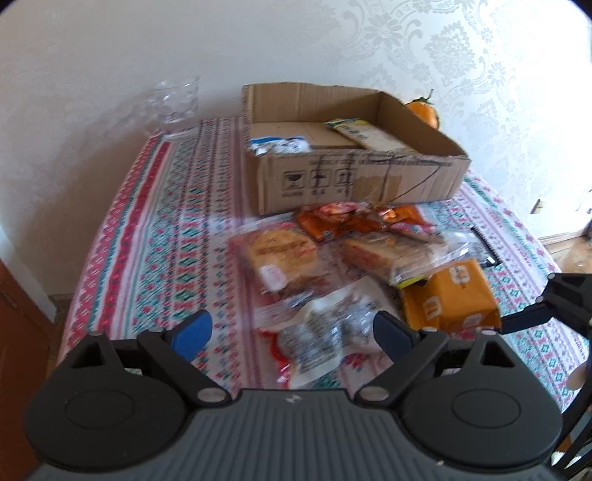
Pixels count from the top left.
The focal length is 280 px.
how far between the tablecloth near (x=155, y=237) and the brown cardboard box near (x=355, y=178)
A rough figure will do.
201 mm.
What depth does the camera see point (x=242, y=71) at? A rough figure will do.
402 mm.
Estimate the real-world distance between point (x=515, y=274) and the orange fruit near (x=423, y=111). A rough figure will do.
334 mm.
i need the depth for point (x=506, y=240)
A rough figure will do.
278 mm.
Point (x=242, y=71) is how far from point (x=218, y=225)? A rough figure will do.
319 mm.
